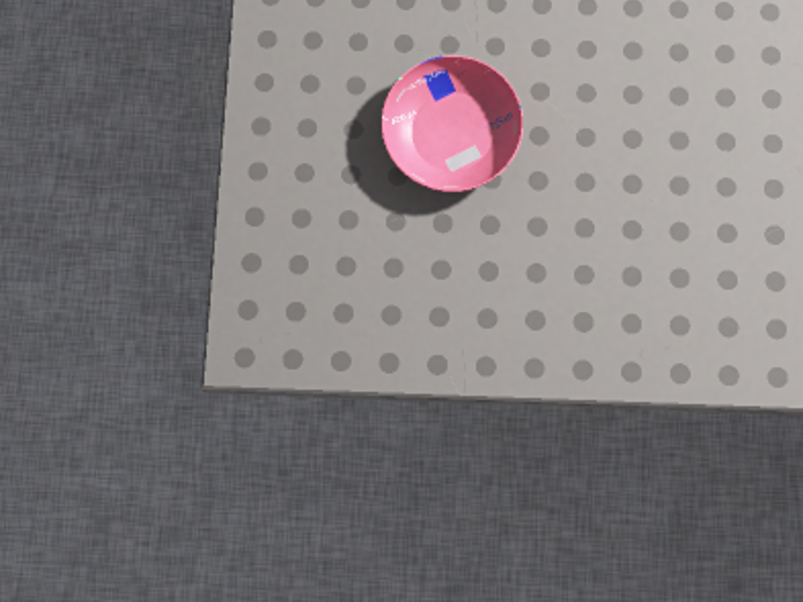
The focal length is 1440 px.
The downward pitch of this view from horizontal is 80 degrees.
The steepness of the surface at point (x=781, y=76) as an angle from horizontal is 0 degrees.
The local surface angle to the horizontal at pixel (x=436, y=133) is 0 degrees.
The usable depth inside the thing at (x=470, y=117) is 0.8 inches.
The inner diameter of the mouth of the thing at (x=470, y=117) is 3.5 inches.
